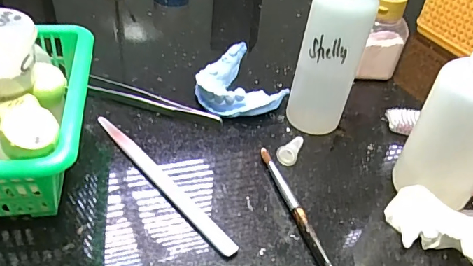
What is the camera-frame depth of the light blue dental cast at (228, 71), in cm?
32.3
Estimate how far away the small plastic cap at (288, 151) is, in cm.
28.5
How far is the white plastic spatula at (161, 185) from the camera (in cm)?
25.9
